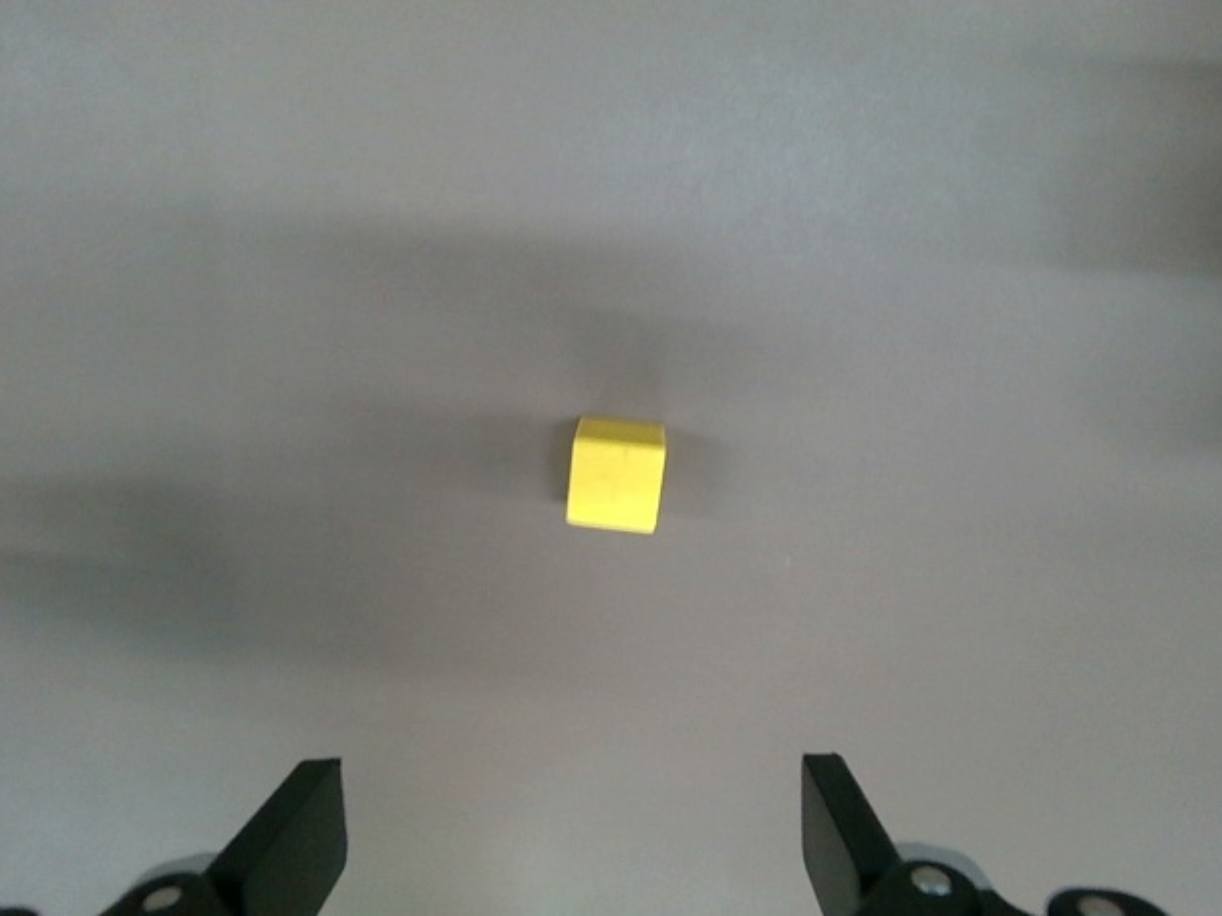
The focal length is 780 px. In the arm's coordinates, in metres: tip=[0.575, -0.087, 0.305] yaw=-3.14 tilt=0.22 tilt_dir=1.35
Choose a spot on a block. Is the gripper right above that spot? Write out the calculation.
Block: at (615, 476)
Spot straight below the gripper: (624, 430)
Gap right in the image ≈ -0.005 m
Gap up in the image ≈ -0.021 m
Image right, in the arm's axes = (cos(yaw), sin(yaw)) = (cos(-3.14), sin(-3.14)) = (-1.000, -0.002)
Image up, in the arm's axes = (-sin(yaw), cos(yaw)) = (0.002, -1.000)
Move = gap right × image right + gap up × image up = -0.005 × (-1.000, -0.002) + (-0.021) × (0.002, -1.000) = (0.005, 0.021) m
New position = tip + move = (0.575, -0.087) + (0.005, 0.021) = (0.580, -0.066) m
Length of the move = √(0.005² + 0.021²) = 0.022 m
Lined up (within 0.02 m)? 0.022 ≥ 0.02, so no
